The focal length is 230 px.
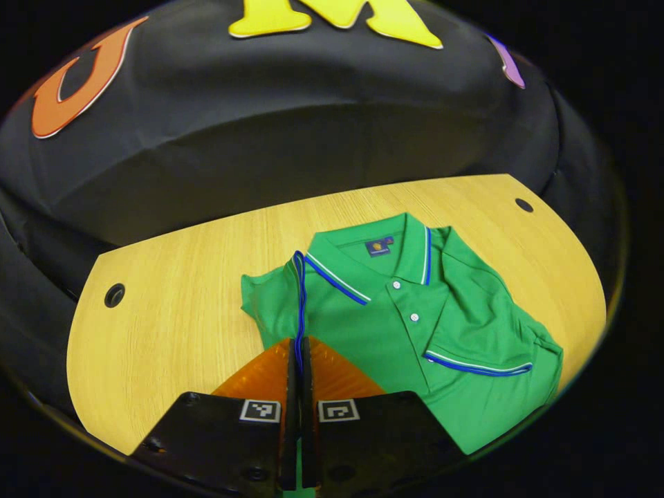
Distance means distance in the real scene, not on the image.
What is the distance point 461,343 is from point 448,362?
0.096 feet

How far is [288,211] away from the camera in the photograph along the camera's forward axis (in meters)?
0.35

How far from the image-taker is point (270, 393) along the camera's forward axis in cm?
7.2

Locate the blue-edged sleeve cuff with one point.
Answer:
(299, 304)

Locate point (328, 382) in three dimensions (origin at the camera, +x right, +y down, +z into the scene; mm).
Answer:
(1, 70, 86)

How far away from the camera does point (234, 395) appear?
67 mm

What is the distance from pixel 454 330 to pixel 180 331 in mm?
306

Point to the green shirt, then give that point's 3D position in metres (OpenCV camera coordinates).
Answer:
[409,333], at (0.079, 0.093, 0.198)

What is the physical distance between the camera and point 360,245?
0.28 metres

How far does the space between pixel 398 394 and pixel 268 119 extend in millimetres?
331

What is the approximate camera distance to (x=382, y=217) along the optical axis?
1.087 ft

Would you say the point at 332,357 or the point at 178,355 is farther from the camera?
the point at 178,355

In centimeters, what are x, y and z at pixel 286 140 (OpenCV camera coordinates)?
(-5.8, -17.4, 27.2)

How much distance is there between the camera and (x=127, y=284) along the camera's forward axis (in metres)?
0.24

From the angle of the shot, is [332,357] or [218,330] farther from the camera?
[218,330]

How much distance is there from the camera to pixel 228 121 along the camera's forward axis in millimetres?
223

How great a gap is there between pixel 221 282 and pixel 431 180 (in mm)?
428

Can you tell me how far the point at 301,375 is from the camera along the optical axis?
3.79 inches

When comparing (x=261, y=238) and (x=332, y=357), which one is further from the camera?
(x=261, y=238)
